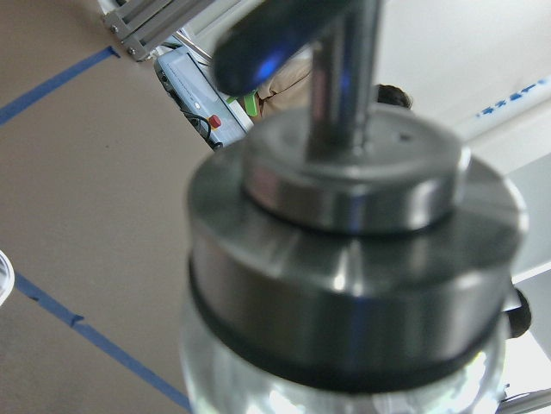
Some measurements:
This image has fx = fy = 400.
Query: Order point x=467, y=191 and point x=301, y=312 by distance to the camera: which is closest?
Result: point x=301, y=312
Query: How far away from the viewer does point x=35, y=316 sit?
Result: 25.6 centimeters
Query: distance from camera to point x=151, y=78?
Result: 57.1 centimeters
